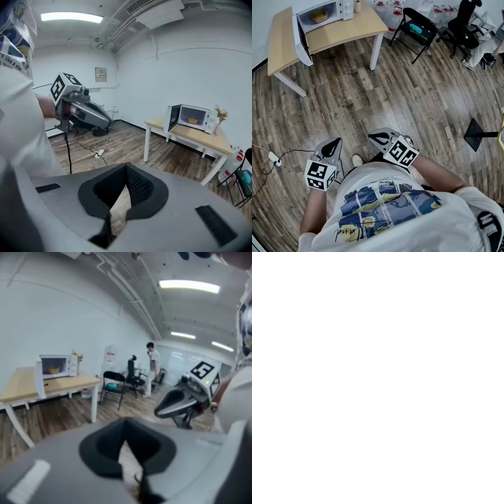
the depth at the spot at pixel x=185, y=390 (feet)?
Approximately 0.6 ft.

Estimate the true distance between the spot at pixel x=123, y=332 and the spot at pixel x=185, y=390. Answer in feet.
Approximately 9.6 ft.

How far away does the spot at pixel x=77, y=323 sit from the point where this was shot (feet)?
Approximately 4.2 ft.

Of the two, the spot at pixel x=179, y=361 and the spot at pixel x=80, y=392, which one is farther back?
The spot at pixel x=179, y=361.

distance camera the spot at pixel x=75, y=375
Answer in feet.
Approximately 2.9 ft.

How far into the scene is the spot at pixel x=123, y=332, counting from the camera (feet)?
Approximately 8.6 ft.

What's the z-distance of the spot at pixel x=91, y=322 from the camera (feet)?
Approximately 5.0 ft.

